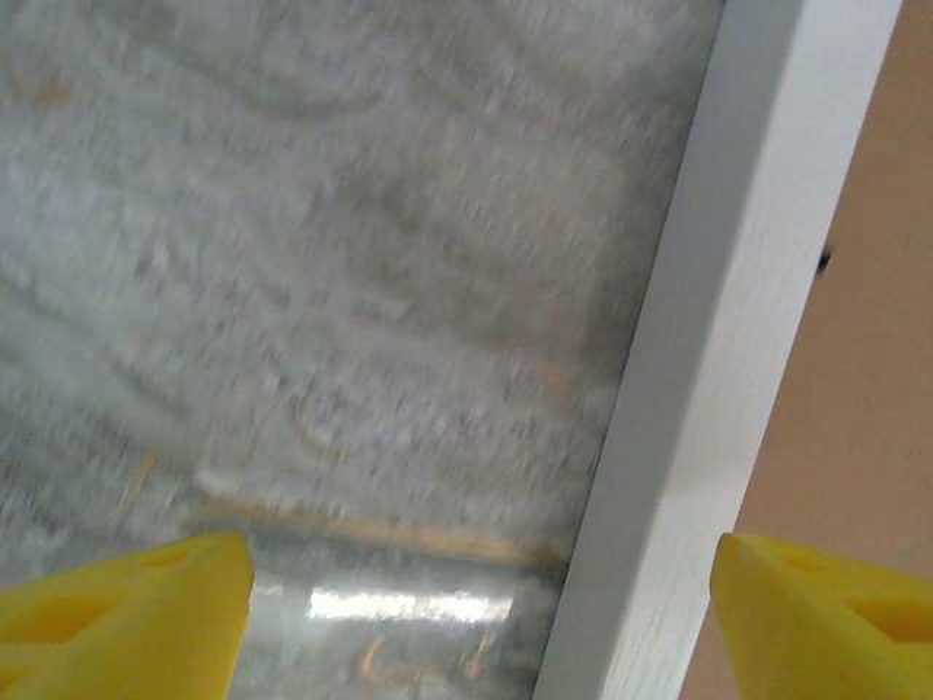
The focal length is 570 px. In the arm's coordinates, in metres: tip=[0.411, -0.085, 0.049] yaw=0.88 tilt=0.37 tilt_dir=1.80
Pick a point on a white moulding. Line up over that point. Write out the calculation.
White moulding: pixel (729, 292)
Spot straight below the gripper: (449, 491)
Offset right in the picture: about 0.049 m
Offset up in the picture: about 0.042 m
Picture right, in the arm's axes = (cos(yaw), sin(yaw)) = (cos(0.88), sin(0.88)) = (0.637, 0.771)
Picture up, in the arm's axes = (-sin(yaw), cos(yaw)) = (-0.771, 0.637)
Move = offset right * picture right + offset up * picture up = 0.049 * (0.637, 0.771) + 0.042 * (-0.771, 0.637) = (-0.001, 0.065) m
New position = tip + move = (0.411, -0.085) + (-0.001, 0.065) = (0.410, -0.020) m
Length of the move = sqrt((-0.001)^2 + 0.065^2) = 0.065 m
Lined up already (within 0.02 m)? 0.065 >= 0.02, so no
